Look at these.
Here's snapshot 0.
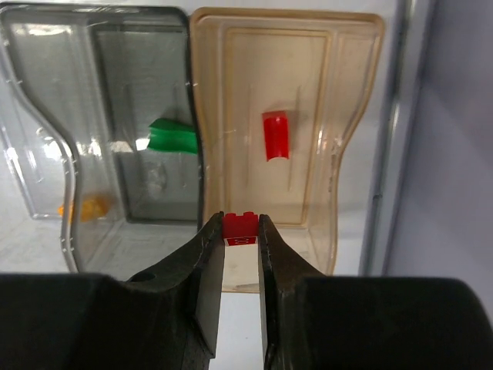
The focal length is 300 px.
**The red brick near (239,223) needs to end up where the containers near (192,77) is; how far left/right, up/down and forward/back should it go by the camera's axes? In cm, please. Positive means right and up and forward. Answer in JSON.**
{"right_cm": -2.0, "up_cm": 6.6, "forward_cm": -0.9}

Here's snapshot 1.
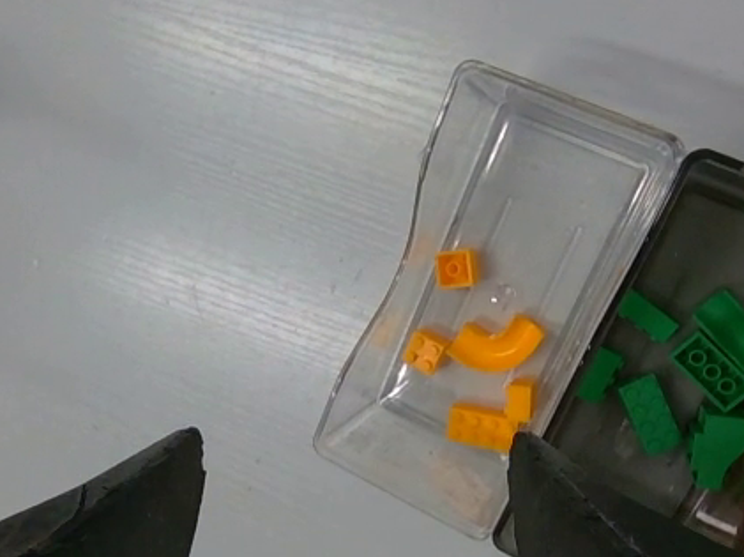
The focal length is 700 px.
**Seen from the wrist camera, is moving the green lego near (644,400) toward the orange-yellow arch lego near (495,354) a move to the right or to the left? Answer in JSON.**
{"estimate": "left"}

